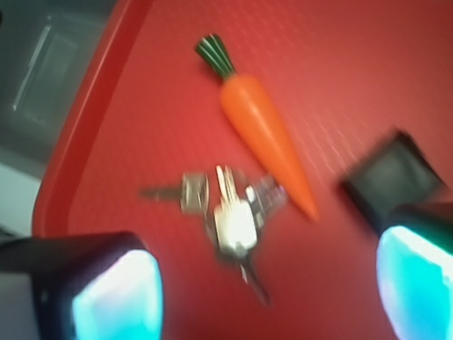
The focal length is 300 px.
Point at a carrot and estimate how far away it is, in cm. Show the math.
Pixel: (264, 131)
Edges: (202, 38), (317, 210)
Span in pixels = sqrt((317 - 202)^2 + (210 - 38)^2) = 207 px
Physical span ≈ 13.6 cm
Distance from the camera = focal length * physical span / span in pixels = 300 * 13.6 / 207 = 19.7 cm
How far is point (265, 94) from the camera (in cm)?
19.3
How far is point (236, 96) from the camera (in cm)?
19.0
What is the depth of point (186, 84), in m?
0.211
